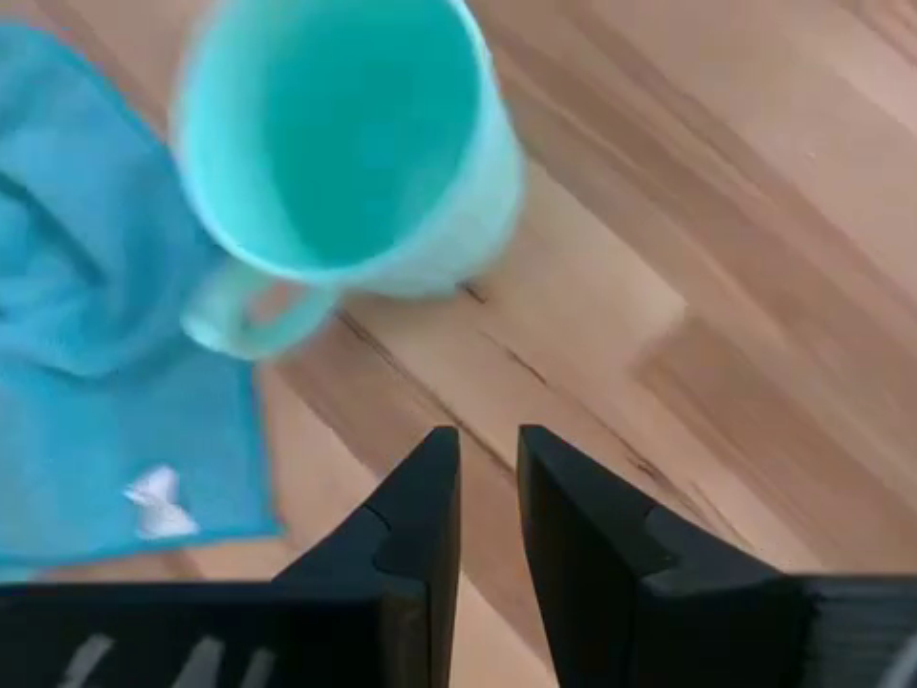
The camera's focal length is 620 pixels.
- Which way should the end effector shift to line up with the light turquoise mug at x=339, y=142, left or right?
- left
- find the forward offset of the light turquoise mug at x=339, y=142 from the fingertips along the gripper's axis
(Unit: cm)
- 14.6 centimeters
- Give the up/down error between the gripper's forward axis and the light turquoise mug at x=339, y=142, measured in the wrist camera view. (Unit: cm)
- 4.6 centimeters up
